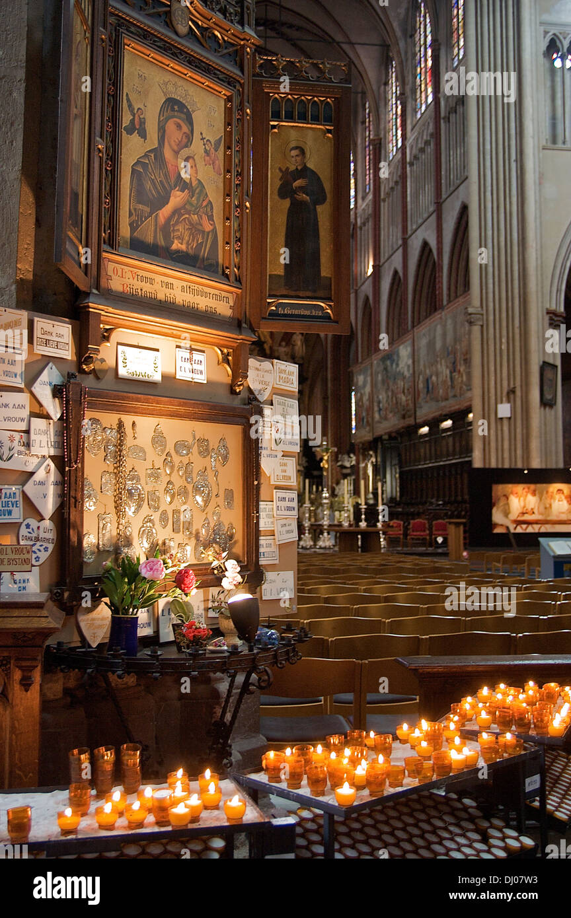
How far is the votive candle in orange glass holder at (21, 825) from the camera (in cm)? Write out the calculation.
Edges: (19, 806), (20, 843)
True span: about 10.6 cm
Apparent span = sqrt((20 - 19)^2 + (843 - 806)^2) = 37 px
Focal length: about 760 px
Depth = focal length * true span / apparent span = 760 * 10.6 / 37 = 217.7 cm
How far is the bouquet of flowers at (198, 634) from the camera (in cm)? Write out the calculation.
Edges: (181, 632), (211, 632)
True span: about 13.5 cm
Apparent span = 211 - 181 = 30 px
Depth = focal length * true span / apparent span = 760 * 13.5 / 30 = 342.0 cm
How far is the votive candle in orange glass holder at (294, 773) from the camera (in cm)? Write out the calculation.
Edges: (295, 757), (293, 789)
True span: about 11.2 cm
Apparent span = sqrt((295 - 293)^2 + (789 - 757)^2) = 32 px
Depth = focal length * true span / apparent span = 760 * 11.2 / 32 = 266.0 cm
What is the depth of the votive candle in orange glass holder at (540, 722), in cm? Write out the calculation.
Edges: (541, 705), (541, 736)
True span: about 13.2 cm
Apparent span = 736 - 705 = 31 px
Depth = focal length * true span / apparent span = 760 * 13.2 / 31 = 323.6 cm
